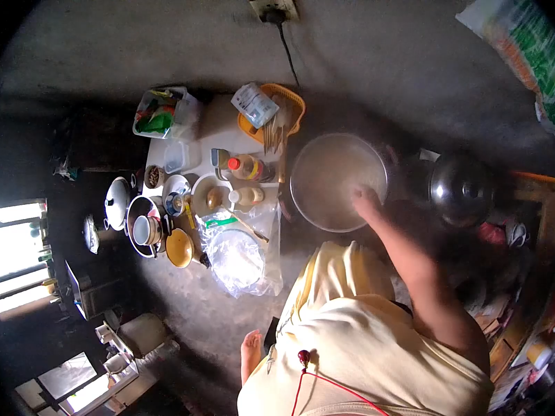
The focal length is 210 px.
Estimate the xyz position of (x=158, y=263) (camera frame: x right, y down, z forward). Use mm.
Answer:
(-1157, 528, 1777)

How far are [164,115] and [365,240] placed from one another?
1086 mm

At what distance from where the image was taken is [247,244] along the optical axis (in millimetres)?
750

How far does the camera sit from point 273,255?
2.587 feet

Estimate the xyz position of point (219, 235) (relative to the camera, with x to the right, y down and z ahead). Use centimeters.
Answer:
(-22.5, 10.6, 79.8)

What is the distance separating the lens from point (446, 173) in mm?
560

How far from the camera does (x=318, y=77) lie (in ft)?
1.952

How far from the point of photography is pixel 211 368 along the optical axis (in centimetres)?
188.5

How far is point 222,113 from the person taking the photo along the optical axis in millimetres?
841

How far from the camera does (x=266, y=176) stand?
755mm

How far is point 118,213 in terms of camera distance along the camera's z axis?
1098mm

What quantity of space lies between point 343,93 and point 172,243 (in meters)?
0.957

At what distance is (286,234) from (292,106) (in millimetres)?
982

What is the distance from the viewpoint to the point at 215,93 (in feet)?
2.565

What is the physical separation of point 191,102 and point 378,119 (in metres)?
0.744

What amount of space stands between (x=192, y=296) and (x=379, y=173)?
178.5cm

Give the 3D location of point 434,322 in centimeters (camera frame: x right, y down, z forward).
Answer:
(19.7, 14.4, 18.5)
